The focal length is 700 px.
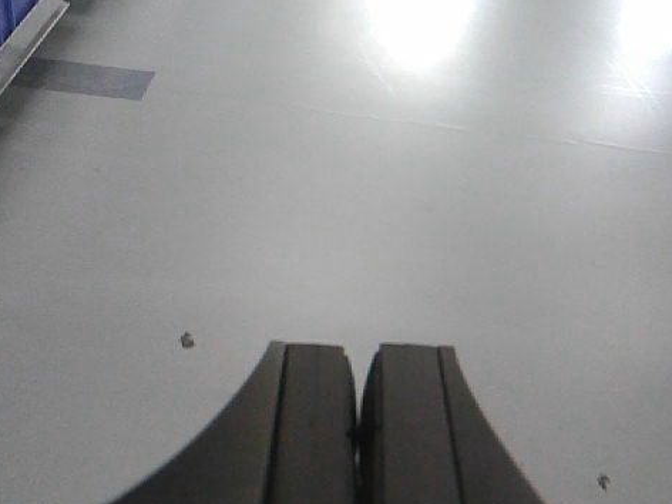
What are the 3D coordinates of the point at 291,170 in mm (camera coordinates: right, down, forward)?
(-105, -193, 1648)

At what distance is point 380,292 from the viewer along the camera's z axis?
140.7cm

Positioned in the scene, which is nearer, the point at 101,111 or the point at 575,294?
the point at 575,294

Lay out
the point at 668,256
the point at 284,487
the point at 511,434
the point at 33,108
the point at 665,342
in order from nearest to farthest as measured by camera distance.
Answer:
the point at 284,487, the point at 511,434, the point at 665,342, the point at 668,256, the point at 33,108

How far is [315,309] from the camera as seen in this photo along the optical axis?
1.37 meters

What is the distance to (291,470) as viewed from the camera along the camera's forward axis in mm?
95

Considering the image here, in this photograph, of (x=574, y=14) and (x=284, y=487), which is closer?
(x=284, y=487)

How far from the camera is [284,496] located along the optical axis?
0.09 meters

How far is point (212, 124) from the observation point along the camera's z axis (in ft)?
5.78

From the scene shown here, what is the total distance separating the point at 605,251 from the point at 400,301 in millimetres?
474

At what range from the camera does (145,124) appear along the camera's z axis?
5.723ft

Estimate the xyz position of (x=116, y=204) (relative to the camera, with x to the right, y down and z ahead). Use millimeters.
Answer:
(-481, -105, 1546)

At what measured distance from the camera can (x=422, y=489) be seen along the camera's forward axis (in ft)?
0.30

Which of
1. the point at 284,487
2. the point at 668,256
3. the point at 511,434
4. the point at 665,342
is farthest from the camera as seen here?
the point at 668,256

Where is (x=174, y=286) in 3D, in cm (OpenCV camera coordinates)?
(-31.9, 6.9, 139.4)

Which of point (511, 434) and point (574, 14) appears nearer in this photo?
point (511, 434)

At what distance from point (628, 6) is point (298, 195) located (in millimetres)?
1400

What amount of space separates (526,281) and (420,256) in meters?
0.22

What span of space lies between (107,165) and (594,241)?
110.8 cm

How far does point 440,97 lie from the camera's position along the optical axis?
1.88 m

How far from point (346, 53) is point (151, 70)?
1.793ft

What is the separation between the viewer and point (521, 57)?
2.03 metres

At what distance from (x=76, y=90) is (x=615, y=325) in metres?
1.42
